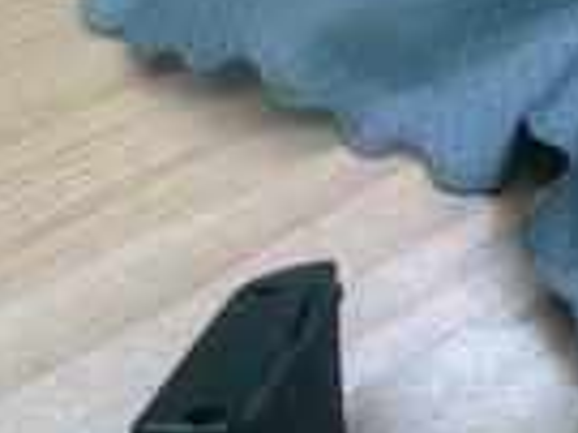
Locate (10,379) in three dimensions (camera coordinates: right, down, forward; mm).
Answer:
(-33, 20, 121)

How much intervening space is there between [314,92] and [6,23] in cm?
5.4

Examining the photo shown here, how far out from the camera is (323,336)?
88mm

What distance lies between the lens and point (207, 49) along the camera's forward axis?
139 millimetres

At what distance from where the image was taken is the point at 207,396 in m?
0.072

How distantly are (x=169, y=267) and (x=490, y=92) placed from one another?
4.8 centimetres

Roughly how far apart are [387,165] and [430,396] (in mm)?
34

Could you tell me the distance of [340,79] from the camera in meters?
0.129

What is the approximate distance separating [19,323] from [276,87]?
46mm

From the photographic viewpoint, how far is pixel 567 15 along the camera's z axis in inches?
4.96

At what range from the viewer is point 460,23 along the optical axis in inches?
4.81

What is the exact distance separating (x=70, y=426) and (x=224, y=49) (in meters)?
0.055

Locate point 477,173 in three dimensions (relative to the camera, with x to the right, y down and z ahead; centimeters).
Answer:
(2.4, -0.6, 11.8)

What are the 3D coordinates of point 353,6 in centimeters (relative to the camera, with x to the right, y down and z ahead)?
(0.9, -2.7, 12.1)

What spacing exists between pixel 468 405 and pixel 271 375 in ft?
0.131

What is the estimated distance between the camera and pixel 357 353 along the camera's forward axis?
11.4 centimetres

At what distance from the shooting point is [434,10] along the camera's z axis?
121mm

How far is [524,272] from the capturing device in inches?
4.43
